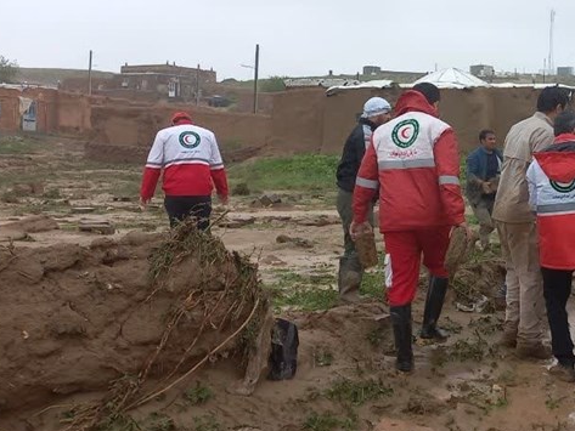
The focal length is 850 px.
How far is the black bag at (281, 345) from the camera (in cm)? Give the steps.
Edges: (287, 319), (281, 380)
Actual size ≈ 33.7 cm
Size in the image = √((287 - 281)² + (380 - 319)²) = 61 px
Depth = focal length × actual size / size in the image = 850 × 33.7 / 61 = 469.6 cm
